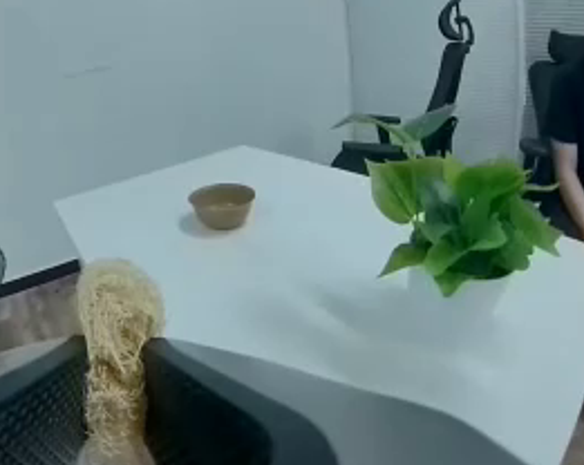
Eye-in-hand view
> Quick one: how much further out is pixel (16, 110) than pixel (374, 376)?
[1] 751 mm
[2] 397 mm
[1] 751 mm
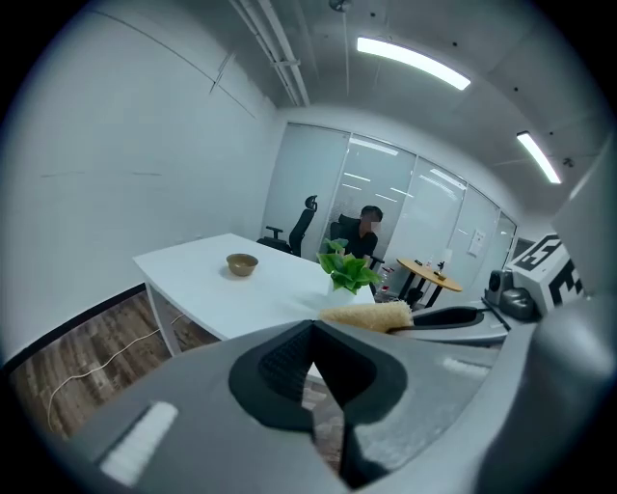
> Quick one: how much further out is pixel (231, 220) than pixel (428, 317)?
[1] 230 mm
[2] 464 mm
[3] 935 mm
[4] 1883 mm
[4] 1883 mm
